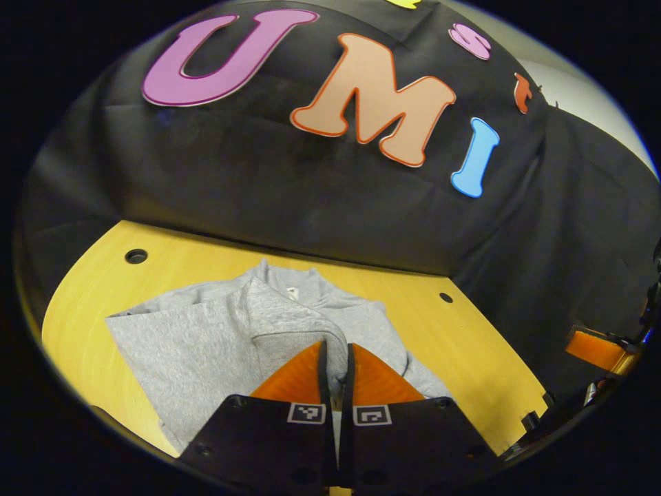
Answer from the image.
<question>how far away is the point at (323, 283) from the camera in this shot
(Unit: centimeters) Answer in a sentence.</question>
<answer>Its depth is about 44.5cm.</answer>
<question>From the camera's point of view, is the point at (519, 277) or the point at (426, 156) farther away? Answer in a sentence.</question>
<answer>The point at (519, 277) is further.</answer>
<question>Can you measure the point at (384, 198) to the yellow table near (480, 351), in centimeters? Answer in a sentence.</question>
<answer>My estimate is 49.2cm.</answer>
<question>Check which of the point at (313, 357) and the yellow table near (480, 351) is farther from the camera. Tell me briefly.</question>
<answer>Farther: the yellow table near (480, 351)</answer>
